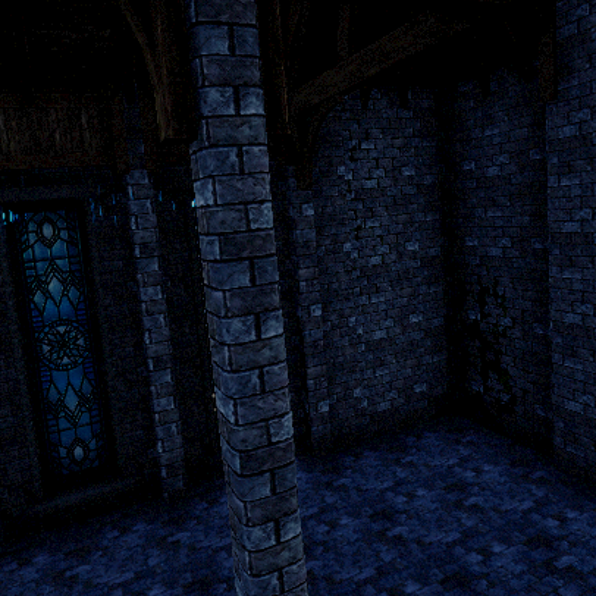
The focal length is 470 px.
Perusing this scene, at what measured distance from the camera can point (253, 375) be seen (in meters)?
3.52

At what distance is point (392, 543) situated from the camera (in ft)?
23.9

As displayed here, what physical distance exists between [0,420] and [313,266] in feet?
19.5

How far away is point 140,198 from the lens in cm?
738

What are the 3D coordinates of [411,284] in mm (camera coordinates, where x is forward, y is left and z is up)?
(10323, -2348, 342)

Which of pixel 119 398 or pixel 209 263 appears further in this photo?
pixel 119 398

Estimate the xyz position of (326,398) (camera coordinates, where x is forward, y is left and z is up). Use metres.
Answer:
(9.60, -0.51, -1.95)

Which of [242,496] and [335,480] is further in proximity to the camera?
[335,480]

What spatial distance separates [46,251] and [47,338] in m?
1.45

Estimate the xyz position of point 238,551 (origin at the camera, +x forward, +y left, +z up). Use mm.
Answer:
(3912, 505, -2025)

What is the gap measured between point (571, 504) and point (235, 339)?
7.15m

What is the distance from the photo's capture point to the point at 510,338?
9716 millimetres

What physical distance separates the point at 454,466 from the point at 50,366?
7403 millimetres

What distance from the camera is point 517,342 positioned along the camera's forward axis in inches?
378

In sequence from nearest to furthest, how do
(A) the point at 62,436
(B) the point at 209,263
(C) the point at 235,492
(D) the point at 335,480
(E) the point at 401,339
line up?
1. (B) the point at 209,263
2. (C) the point at 235,492
3. (A) the point at 62,436
4. (D) the point at 335,480
5. (E) the point at 401,339

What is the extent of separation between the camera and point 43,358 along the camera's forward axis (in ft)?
24.6

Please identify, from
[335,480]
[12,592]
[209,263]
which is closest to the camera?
[209,263]

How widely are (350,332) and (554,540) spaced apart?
4.43 meters

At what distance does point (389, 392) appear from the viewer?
10.4m

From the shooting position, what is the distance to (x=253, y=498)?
12.0 ft

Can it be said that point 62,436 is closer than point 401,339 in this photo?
Yes

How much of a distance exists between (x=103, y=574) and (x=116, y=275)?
4439 millimetres

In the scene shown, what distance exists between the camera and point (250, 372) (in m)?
3.51
